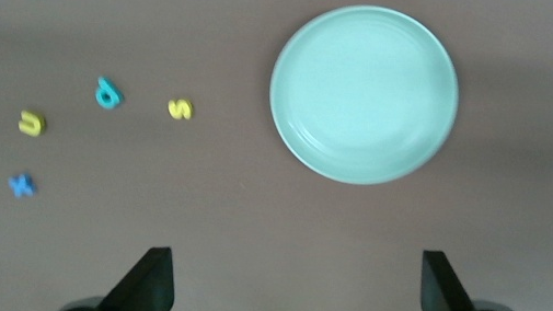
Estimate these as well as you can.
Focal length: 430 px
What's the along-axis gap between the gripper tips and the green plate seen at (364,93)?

31.4 cm

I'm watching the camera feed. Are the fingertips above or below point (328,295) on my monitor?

above

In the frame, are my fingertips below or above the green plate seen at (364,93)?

below

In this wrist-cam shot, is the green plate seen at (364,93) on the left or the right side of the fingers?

right

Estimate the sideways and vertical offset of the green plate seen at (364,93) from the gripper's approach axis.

5.3 cm right, 3.7 cm up

